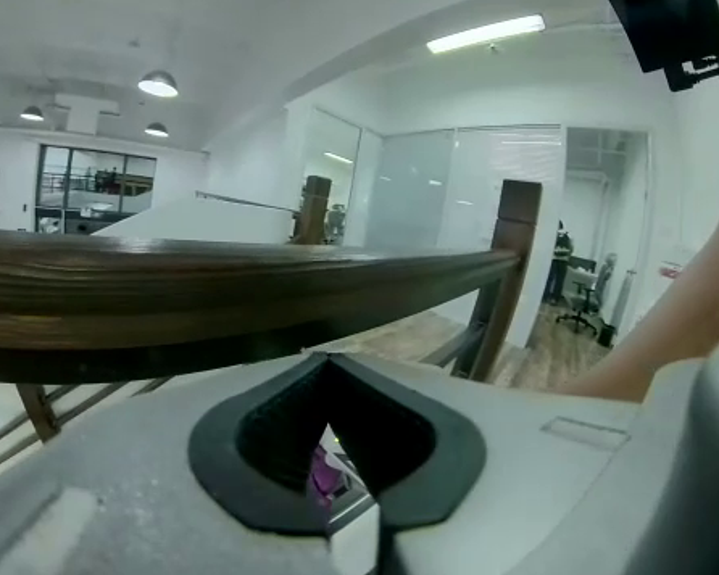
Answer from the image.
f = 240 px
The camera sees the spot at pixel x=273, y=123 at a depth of 2.47 m.
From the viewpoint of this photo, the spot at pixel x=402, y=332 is 2.39 m away.
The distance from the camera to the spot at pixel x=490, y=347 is 0.92 m.
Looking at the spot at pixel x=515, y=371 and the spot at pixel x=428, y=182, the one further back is the spot at pixel x=428, y=182.
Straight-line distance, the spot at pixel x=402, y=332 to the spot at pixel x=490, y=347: 1.49 m.
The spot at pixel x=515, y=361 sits 2.17 m from the camera.
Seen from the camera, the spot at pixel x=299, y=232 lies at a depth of 1.76 m.
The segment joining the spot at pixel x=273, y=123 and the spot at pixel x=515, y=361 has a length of 3.76 m.
